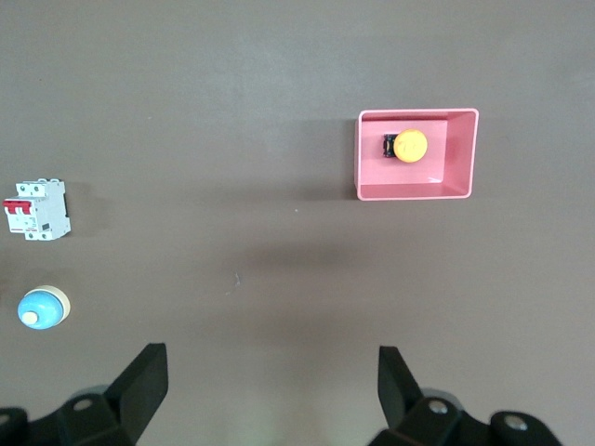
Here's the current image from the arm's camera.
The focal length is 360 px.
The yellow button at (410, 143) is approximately 3.8 cm in width.
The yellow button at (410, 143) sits 42.0 cm from the camera.
